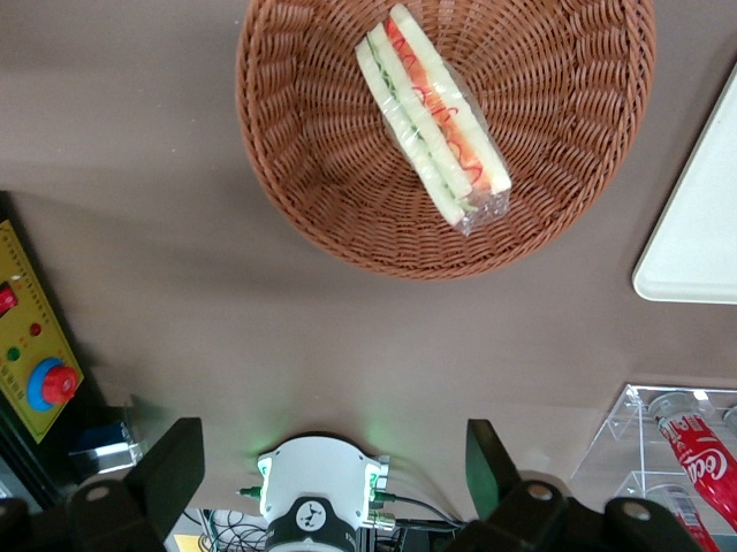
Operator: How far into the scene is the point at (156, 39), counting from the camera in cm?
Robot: 34.5 cm
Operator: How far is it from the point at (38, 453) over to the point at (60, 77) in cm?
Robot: 39.5 cm
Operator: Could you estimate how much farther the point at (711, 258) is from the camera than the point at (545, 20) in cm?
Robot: 13.1 cm
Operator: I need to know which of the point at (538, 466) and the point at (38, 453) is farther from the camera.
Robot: The point at (538, 466)
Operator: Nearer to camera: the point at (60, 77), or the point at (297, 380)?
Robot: The point at (60, 77)
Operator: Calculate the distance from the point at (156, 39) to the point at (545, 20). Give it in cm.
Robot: 29.5 cm
